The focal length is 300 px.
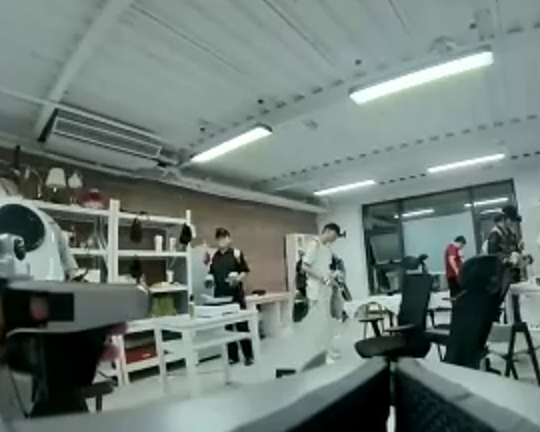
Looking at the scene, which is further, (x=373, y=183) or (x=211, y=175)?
(x=211, y=175)

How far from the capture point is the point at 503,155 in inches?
135.91

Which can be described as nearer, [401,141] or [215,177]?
[401,141]

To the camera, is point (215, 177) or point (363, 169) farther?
point (215, 177)

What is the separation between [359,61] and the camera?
2.425 meters

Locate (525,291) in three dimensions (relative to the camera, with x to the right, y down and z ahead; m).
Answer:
(2.159, 0.702, 1.944)

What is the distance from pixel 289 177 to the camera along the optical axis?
555.1 centimetres

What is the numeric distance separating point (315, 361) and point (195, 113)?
3069 millimetres

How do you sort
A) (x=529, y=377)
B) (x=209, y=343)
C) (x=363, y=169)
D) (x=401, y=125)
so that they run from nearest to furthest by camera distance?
(x=529, y=377), (x=209, y=343), (x=401, y=125), (x=363, y=169)

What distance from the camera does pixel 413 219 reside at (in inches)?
176.68

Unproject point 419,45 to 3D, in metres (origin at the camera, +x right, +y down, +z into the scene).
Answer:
(1.120, -1.455, 2.085)

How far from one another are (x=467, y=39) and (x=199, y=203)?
14.625 feet

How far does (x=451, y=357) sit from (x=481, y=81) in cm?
273.7

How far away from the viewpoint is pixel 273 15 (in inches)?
79.92

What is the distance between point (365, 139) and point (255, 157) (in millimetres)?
1698

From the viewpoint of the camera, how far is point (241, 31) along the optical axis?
222.0cm

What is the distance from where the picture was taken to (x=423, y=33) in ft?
6.384

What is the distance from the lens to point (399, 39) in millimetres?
2066

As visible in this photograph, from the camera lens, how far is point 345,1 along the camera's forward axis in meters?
1.809

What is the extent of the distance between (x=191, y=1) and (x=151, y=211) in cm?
326.0

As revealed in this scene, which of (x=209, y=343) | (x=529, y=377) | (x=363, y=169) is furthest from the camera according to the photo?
(x=363, y=169)

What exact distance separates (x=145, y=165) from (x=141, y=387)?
106.25 inches

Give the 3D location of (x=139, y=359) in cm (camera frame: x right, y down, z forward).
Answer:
(-164.1, 163.7, 359.4)
